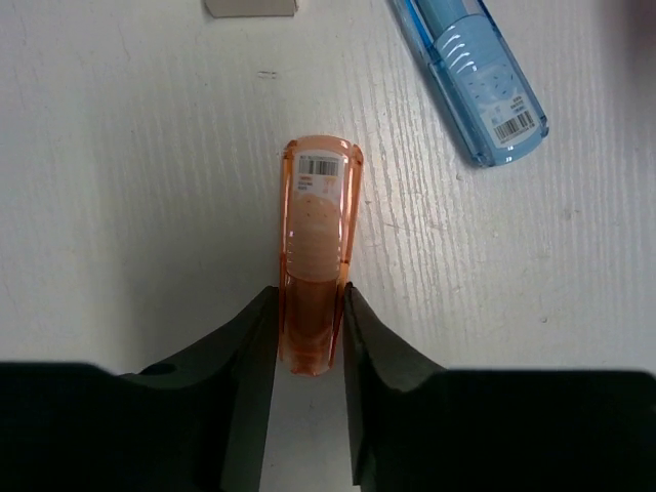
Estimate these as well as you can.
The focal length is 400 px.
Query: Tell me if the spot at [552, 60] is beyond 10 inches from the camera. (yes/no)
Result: No
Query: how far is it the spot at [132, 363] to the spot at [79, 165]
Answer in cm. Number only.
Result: 7.6
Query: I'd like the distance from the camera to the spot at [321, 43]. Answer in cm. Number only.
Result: 14.1
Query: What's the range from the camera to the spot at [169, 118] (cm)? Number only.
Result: 14.3
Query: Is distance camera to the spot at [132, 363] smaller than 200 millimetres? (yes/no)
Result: Yes
